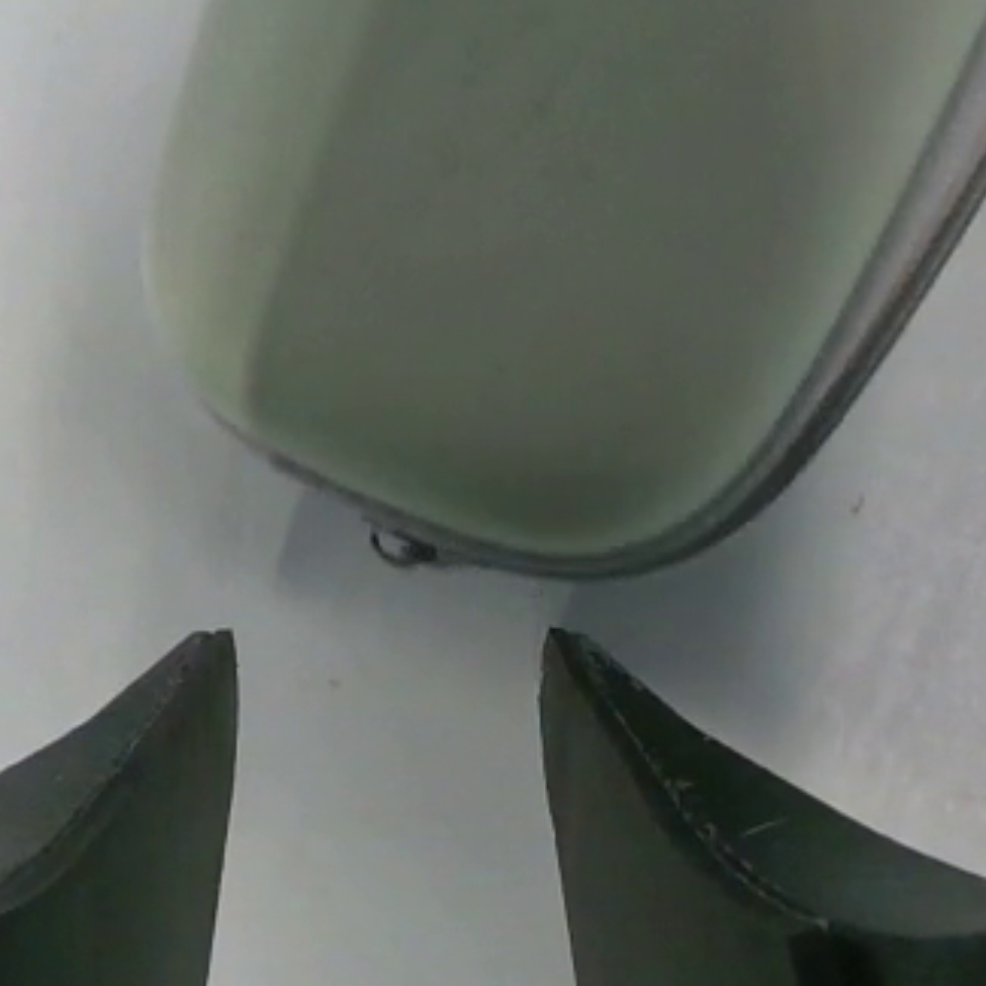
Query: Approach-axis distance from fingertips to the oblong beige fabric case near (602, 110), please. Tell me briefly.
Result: Looks like 12 millimetres.
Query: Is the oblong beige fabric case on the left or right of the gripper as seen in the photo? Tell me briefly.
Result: Confirmed: right.
